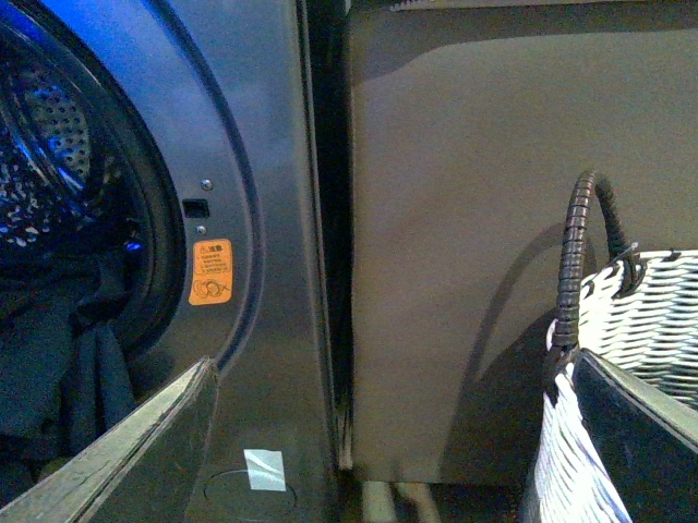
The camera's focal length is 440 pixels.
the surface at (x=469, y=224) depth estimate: 33.5cm
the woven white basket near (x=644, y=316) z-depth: 35.5cm
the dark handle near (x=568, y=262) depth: 22.3cm
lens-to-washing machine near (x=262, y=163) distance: 30.1cm
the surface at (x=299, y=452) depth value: 45.3cm
